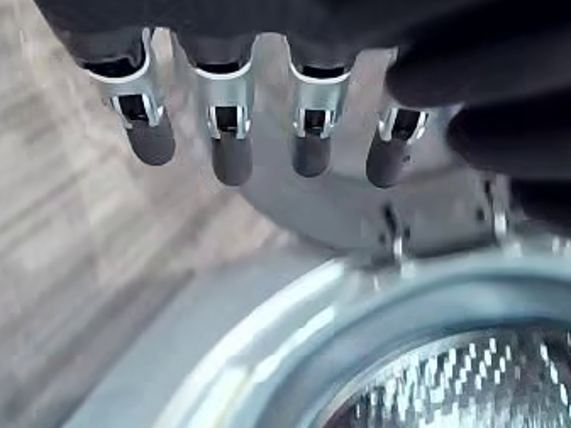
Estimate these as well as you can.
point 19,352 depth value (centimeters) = 53.0
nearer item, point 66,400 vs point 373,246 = point 373,246
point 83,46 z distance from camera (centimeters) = 10.4
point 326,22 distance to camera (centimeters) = 8.0
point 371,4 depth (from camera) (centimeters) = 6.8
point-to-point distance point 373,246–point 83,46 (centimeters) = 38.0
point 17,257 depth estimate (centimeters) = 54.6
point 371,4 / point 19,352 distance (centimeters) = 56.4
